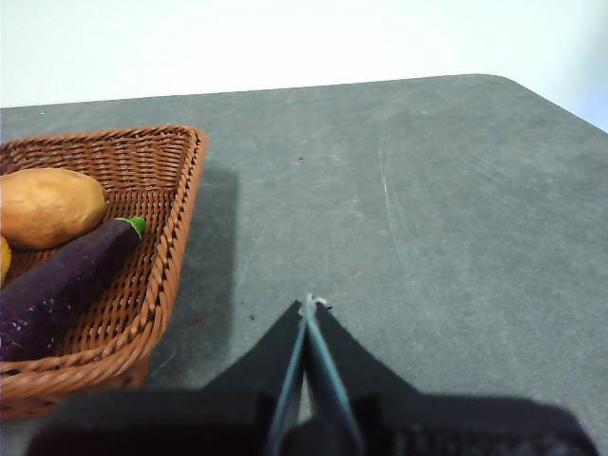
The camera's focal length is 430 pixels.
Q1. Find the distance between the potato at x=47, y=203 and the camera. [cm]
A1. around 31.4 centimetres

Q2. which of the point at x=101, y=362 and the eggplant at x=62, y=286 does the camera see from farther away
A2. the eggplant at x=62, y=286

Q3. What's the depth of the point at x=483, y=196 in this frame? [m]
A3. around 0.414 metres

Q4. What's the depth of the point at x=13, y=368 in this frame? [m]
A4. around 0.185 metres

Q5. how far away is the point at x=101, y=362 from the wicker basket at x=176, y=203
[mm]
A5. around 133 millimetres

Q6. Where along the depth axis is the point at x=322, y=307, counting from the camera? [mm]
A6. around 122 millimetres

